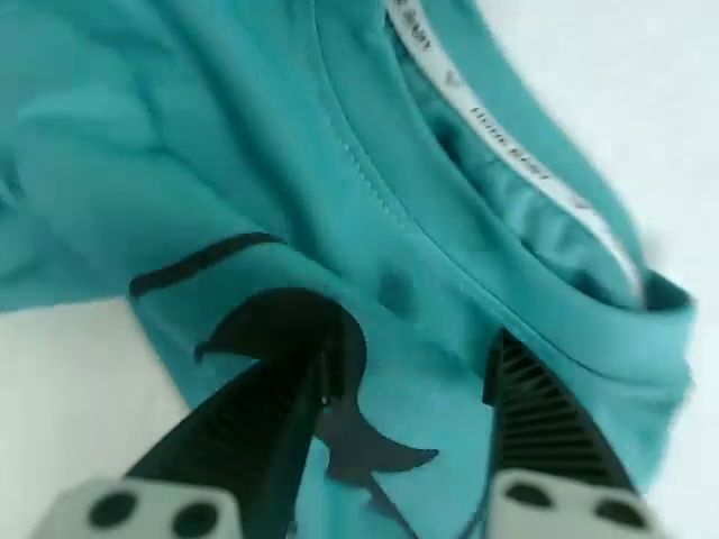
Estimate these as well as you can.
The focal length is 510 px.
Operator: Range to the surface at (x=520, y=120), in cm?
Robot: About 14.5cm
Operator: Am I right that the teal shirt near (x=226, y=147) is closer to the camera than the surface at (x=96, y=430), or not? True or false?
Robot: True
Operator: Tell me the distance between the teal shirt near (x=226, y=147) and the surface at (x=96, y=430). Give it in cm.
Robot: About 9.9cm
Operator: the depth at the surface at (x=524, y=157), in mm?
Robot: About 143mm
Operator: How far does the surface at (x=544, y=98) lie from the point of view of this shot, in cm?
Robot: About 15.2cm
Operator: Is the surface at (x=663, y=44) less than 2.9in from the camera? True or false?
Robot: False
